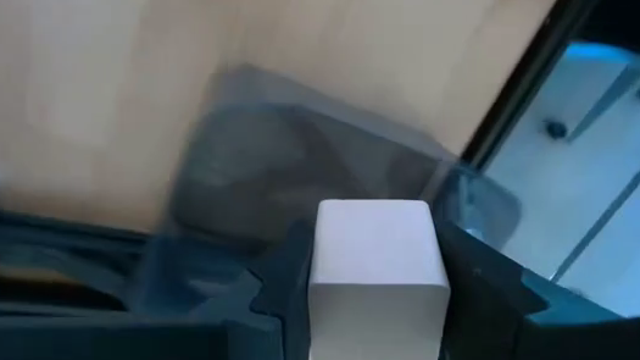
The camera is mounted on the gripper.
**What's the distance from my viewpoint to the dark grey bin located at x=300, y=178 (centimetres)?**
About 28.2 centimetres

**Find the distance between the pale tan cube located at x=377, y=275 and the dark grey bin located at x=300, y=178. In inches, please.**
About 8.1 inches

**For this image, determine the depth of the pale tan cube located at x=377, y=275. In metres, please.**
About 0.078 metres

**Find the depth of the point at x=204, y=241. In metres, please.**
About 0.283 metres

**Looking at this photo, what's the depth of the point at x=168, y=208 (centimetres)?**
About 26.6 centimetres

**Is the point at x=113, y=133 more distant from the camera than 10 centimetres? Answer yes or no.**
Yes

